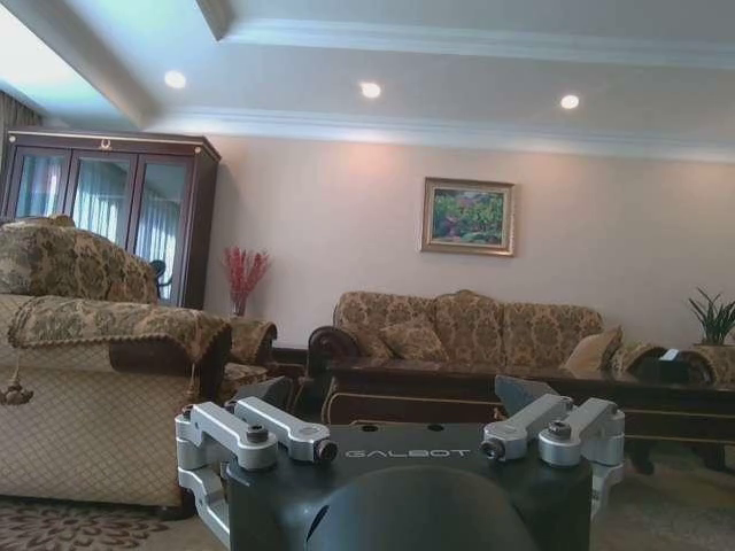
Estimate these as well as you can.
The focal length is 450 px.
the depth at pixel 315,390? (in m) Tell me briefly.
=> It's 2.99 m away.
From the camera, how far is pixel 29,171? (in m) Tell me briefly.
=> Estimated at 3.60 m.
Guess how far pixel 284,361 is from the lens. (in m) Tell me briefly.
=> I'd say 2.95 m.
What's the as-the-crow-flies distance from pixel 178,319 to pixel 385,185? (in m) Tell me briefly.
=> About 2.86 m apart.
